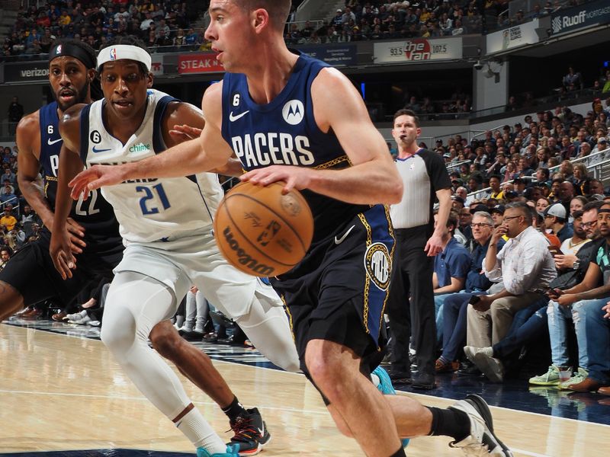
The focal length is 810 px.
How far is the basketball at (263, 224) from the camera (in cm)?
233.0
